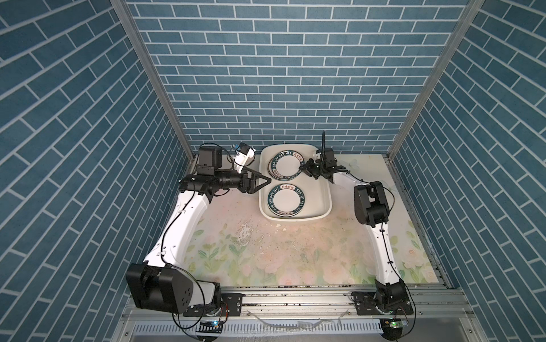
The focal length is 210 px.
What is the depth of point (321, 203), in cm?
102.1
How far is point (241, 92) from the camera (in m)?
0.97
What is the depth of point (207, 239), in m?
0.91
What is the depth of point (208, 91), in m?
0.96
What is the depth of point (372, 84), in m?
0.95
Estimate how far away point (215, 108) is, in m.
1.04
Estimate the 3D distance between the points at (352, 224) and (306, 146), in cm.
46.7
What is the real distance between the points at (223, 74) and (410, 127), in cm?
96.6
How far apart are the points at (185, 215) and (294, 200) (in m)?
0.61
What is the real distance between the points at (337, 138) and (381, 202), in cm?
57.6
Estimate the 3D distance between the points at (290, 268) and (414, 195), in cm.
72.8
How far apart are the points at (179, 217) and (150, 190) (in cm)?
52.8
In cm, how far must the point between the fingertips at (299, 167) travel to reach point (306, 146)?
13.2
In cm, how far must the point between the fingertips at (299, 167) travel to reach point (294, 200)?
18.7
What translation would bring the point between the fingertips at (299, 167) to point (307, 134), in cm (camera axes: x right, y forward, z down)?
4.8, 5.1, -18.4
